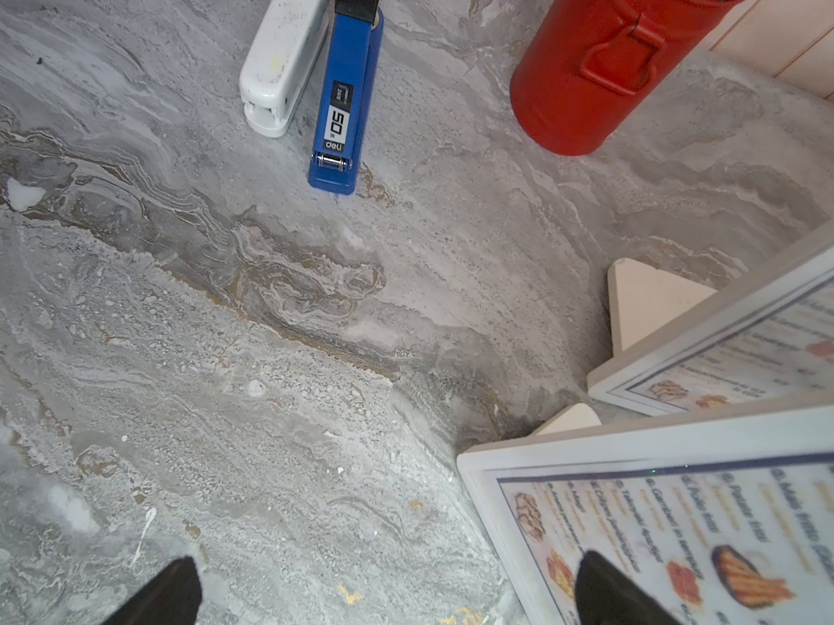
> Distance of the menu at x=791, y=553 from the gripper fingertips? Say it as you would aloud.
eleven centimetres
